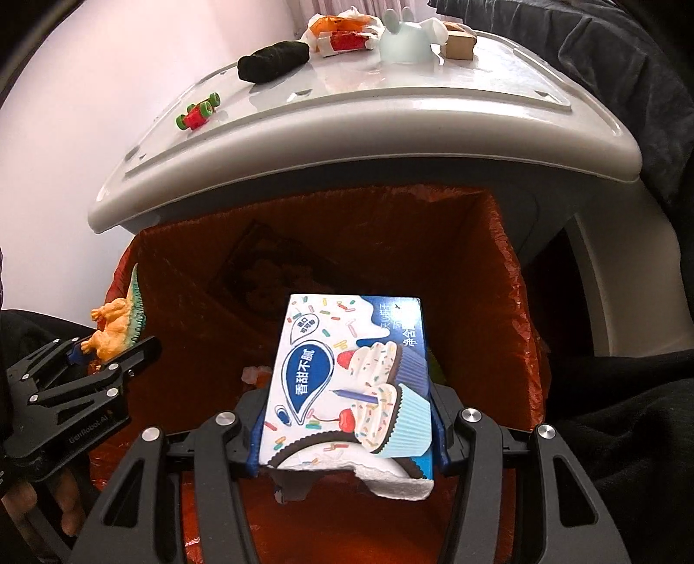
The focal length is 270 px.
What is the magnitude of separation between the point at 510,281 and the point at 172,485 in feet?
0.589

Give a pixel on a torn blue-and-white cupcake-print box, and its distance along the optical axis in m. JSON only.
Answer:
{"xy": [347, 382], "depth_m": 0.084}

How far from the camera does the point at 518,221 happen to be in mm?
217

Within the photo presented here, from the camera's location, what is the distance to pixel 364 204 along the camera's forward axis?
0.184 metres

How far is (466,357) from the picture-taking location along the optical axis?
19.8 cm

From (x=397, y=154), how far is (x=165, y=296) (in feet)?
0.941

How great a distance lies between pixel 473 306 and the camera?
17.9 cm

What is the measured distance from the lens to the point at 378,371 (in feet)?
0.282

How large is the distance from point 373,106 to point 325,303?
0.447 feet

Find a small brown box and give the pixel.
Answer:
[459, 43]

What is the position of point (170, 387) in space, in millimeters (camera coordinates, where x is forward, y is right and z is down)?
(263, -222, 107)

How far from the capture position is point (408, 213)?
183mm

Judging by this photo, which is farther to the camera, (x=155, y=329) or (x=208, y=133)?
(x=155, y=329)

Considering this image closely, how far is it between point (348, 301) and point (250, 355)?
0.358 metres

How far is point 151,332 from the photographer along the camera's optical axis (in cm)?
24.1

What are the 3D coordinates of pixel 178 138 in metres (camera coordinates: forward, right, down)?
(0.206, -0.189, -0.178)

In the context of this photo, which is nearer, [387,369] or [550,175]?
[387,369]

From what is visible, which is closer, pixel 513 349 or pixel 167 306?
pixel 513 349

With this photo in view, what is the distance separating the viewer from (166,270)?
0.260m
